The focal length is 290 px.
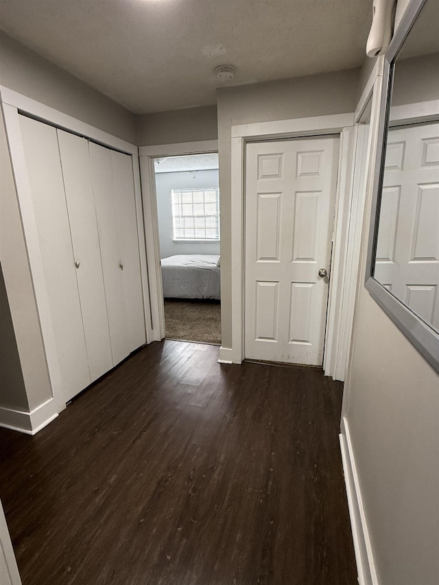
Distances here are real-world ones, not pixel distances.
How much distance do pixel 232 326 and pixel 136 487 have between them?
1.50m

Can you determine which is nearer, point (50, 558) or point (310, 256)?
point (50, 558)

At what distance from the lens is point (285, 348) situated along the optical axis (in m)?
2.69

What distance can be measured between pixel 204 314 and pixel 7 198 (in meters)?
2.80

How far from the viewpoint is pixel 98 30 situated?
61.6 inches

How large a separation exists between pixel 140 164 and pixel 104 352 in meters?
1.89

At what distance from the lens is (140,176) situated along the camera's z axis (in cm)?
292

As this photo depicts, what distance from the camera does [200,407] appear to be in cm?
211

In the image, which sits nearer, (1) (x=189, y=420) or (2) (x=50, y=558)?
(2) (x=50, y=558)

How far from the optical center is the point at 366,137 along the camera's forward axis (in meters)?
2.01

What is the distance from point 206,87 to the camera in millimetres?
2246

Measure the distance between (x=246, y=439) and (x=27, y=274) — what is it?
1.71m

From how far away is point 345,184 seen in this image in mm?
2176

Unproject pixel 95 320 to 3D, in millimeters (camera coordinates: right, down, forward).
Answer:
(-1045, 237, 2408)

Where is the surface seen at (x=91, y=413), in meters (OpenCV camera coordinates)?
(-0.93, 0.88, 2.07)

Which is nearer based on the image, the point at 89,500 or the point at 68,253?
the point at 89,500

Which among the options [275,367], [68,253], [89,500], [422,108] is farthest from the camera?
[275,367]

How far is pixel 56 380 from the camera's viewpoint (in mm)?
2037

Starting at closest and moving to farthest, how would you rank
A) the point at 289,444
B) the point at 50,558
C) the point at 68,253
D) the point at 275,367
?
the point at 50,558 → the point at 289,444 → the point at 68,253 → the point at 275,367

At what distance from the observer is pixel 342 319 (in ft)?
7.59

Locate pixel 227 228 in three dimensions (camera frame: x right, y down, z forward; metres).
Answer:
(0.07, -0.56, 2.51)

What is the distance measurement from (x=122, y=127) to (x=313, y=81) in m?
1.66

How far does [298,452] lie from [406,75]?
1.85m
